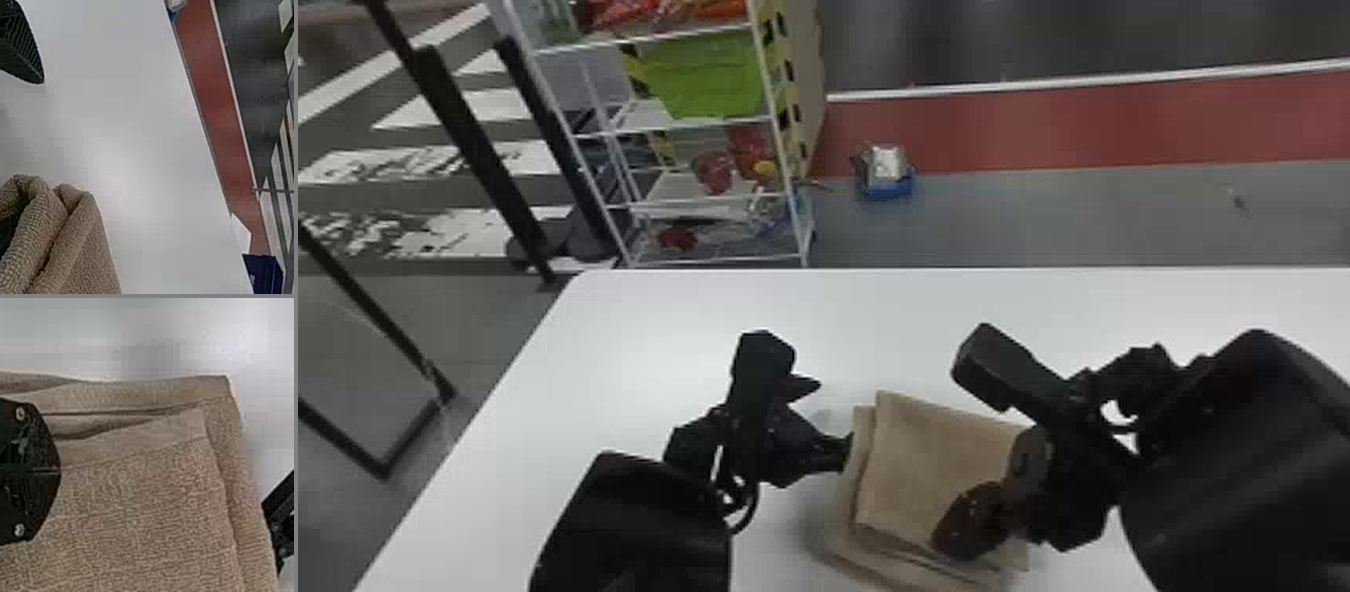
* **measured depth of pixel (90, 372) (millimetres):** 269
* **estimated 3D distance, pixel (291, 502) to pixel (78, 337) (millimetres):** 171
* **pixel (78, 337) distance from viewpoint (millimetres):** 272
